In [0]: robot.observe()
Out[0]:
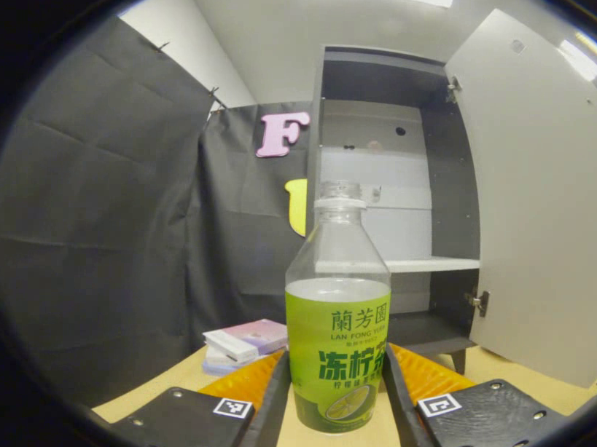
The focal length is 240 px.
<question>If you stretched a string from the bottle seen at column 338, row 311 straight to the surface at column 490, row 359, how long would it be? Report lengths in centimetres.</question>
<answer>A straight line from the bottle seen at column 338, row 311 to the surface at column 490, row 359 would be 70.9 cm long.</answer>
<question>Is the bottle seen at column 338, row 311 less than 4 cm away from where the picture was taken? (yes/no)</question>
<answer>no</answer>
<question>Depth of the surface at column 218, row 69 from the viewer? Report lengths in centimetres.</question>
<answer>The distance between the camera and the surface at column 218, row 69 comes out to 174.7 cm.</answer>
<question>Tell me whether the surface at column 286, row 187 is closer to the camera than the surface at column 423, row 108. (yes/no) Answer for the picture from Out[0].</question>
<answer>no</answer>
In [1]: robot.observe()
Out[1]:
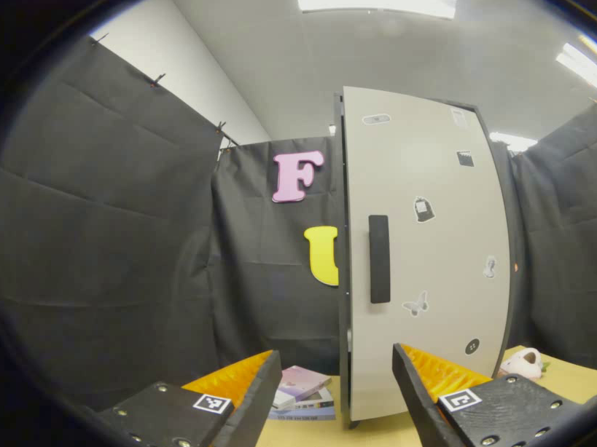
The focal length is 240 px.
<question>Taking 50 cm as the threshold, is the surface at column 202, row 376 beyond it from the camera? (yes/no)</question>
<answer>yes</answer>
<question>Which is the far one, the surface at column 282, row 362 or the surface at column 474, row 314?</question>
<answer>For the surface at column 282, row 362 versus the surface at column 474, row 314, the deeper object is the surface at column 282, row 362.</answer>
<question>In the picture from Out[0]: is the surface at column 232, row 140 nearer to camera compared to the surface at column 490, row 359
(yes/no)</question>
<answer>no</answer>
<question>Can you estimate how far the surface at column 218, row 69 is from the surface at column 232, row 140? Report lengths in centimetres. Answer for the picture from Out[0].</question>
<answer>The surface at column 232, row 140 and the surface at column 218, row 69 are 140.7 cm apart.</answer>
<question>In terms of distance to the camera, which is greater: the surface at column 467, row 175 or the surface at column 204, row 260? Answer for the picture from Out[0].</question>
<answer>Of the pair the surface at column 467, row 175 and the surface at column 204, row 260, the one farther out is the surface at column 204, row 260.</answer>
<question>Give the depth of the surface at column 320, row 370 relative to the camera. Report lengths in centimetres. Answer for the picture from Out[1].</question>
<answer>Seen from the camera, the surface at column 320, row 370 lies at a depth of 86.1 cm.</answer>
